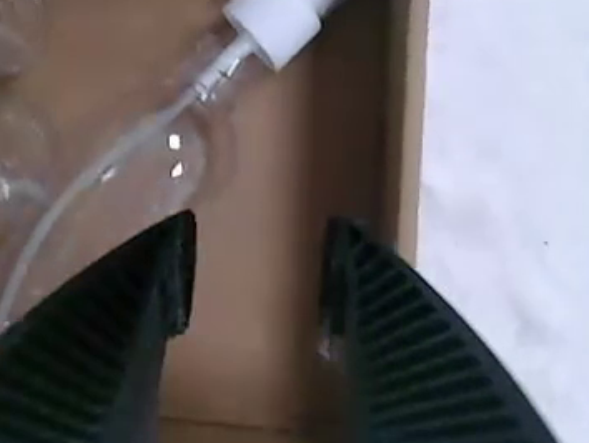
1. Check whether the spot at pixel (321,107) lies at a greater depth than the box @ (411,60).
Yes
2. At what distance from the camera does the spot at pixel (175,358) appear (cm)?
24.0
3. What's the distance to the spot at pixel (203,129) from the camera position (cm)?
22.7
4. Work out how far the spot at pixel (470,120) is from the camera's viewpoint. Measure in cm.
21.9
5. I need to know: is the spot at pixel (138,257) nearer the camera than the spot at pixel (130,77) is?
Yes
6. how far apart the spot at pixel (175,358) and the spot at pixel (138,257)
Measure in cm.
12.2
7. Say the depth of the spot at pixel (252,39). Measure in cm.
20.4
